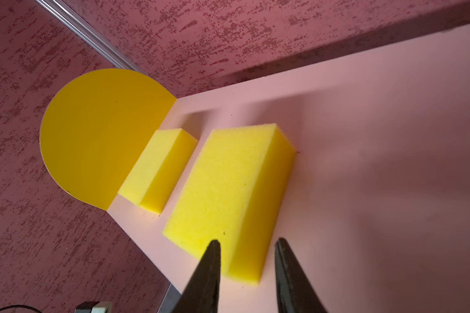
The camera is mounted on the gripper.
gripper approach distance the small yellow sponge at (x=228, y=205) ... 0.03 m.
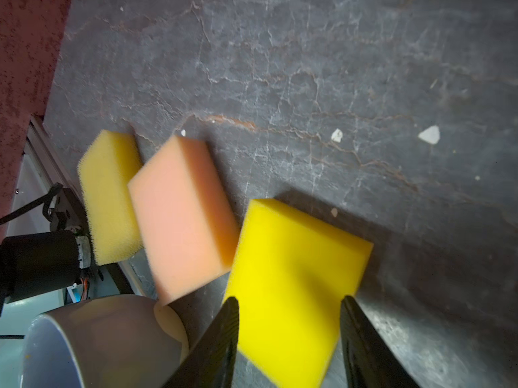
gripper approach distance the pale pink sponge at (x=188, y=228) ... 0.06 m.
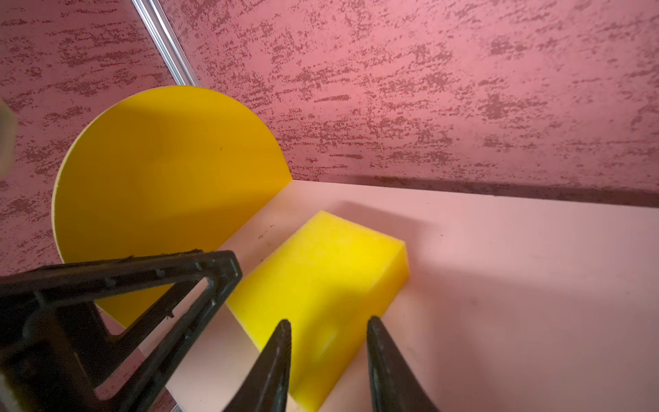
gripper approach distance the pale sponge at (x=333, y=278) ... 0.03 m.
